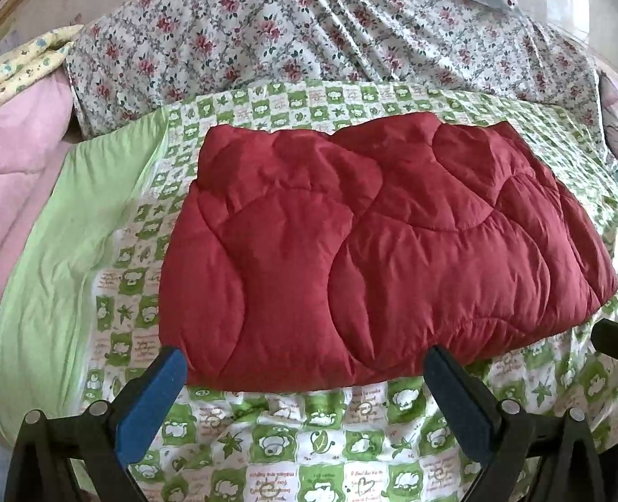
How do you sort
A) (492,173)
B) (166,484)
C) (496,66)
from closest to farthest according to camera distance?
(166,484) < (492,173) < (496,66)

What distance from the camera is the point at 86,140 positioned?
0.523 m

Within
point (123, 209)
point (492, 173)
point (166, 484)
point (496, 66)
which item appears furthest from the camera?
point (496, 66)

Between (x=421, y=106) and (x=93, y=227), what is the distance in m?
0.692

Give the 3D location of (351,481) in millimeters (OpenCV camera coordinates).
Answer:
(35, 182, 164)

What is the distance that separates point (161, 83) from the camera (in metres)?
0.482

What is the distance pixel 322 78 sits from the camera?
20.82 inches

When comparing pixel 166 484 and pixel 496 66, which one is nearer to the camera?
pixel 166 484

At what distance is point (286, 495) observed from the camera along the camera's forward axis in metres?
0.144

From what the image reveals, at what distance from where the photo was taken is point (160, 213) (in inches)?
15.11

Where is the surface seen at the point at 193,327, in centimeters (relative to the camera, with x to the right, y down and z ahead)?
(-8.5, 5.5, 18.7)

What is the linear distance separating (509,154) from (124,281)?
50.1cm

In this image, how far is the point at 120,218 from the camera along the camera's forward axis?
38.9 cm

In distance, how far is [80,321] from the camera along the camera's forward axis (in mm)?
268

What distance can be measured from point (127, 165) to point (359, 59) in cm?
55.5

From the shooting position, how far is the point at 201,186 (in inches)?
10.90

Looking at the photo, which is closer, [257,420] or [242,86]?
[257,420]

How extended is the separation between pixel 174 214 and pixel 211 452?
12.53 inches

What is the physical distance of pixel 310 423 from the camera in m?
0.209

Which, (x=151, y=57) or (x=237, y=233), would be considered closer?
(x=237, y=233)

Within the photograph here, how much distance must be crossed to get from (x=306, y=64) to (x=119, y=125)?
480 mm

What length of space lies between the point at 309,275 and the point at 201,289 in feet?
0.272

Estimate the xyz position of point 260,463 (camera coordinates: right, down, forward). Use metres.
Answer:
(-0.037, 0.163, 0.167)
